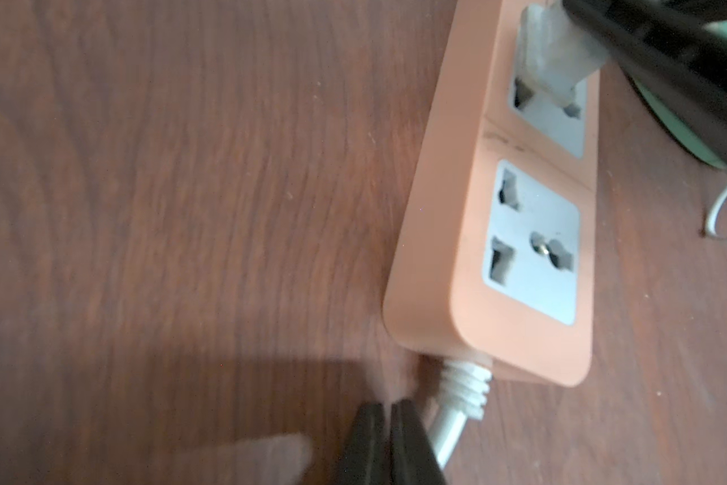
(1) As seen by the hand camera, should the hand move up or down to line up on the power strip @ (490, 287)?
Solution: up
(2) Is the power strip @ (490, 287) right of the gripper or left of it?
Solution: right
